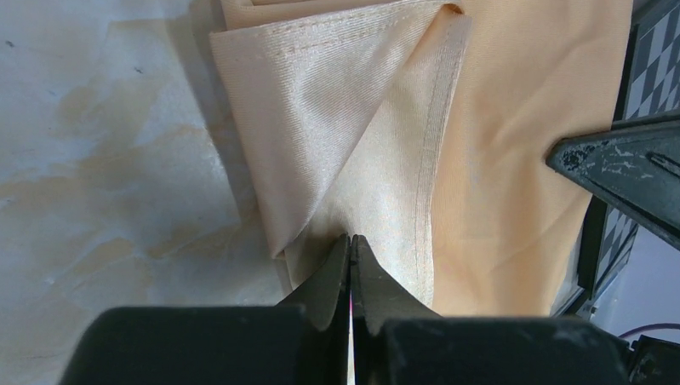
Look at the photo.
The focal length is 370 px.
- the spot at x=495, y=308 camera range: 211 mm
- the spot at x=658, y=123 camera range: 140 mm
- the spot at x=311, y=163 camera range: 115 mm
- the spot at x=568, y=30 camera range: 146 mm
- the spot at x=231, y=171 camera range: 115 mm
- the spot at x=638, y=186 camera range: 147 mm
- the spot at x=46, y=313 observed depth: 94 mm
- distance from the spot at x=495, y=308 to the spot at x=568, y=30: 149 mm
